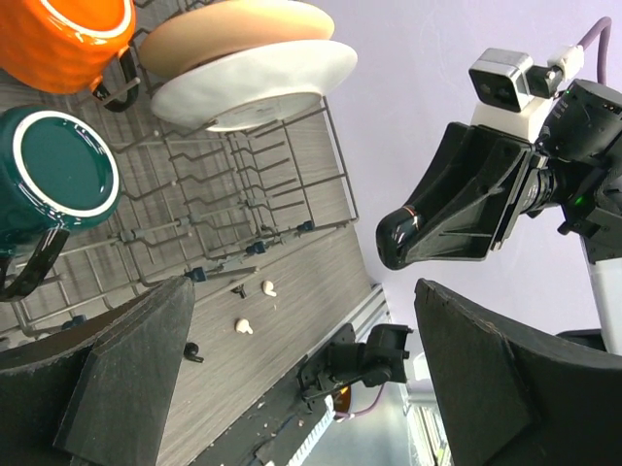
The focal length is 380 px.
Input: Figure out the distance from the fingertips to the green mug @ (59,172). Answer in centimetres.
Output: 18.1 centimetres.
